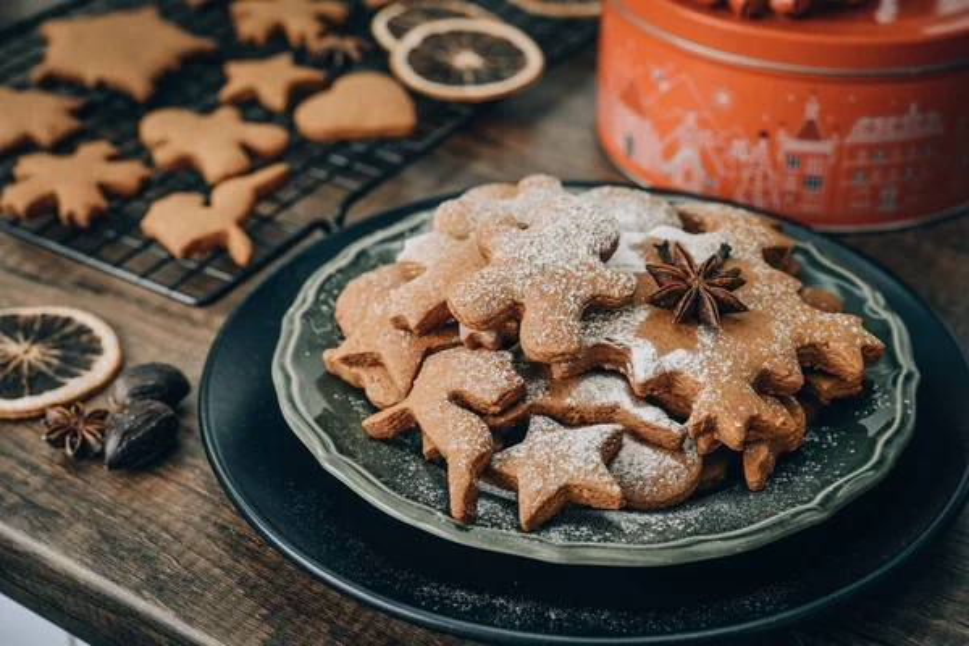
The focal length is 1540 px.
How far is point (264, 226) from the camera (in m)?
0.696
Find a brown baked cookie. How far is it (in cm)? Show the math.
Pixel: (727, 351)
Endpoints: (556, 370), (872, 338)
Span in the image = √((872 - 556)² + (370 - 338)²) = 318 px
True span ≈ 10.1 cm
Depth = focal length × true span / span in the image = 1540 × 10.1 / 318 = 48.9 cm
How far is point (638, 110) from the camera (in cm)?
68.5
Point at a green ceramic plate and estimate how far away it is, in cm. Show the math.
Pixel: (593, 532)
Endpoints: (283, 411), (889, 464)
Span in the image = √((889 - 283)² + (464 - 411)²) = 608 px
True span ≈ 19.3 cm
Depth = focal length × true span / span in the image = 1540 × 19.3 / 608 = 48.9 cm
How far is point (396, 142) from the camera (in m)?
0.754
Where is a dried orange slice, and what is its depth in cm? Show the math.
Pixel: (467, 60)
Endpoints: (391, 58), (543, 60)
Span in the image = √((543 - 391)² + (60 - 58)²) = 152 px
True span ≈ 7.6 cm
Depth = focal length × true span / span in the image = 1540 × 7.6 / 152 = 77.0 cm
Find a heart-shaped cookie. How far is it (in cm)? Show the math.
Pixel: (357, 110)
Endpoints: (294, 117), (412, 104)
Span in the image = √((412 - 294)² + (117 - 104)²) = 119 px
True span ≈ 5.7 cm
Depth = focal length × true span / span in the image = 1540 × 5.7 / 119 = 73.8 cm
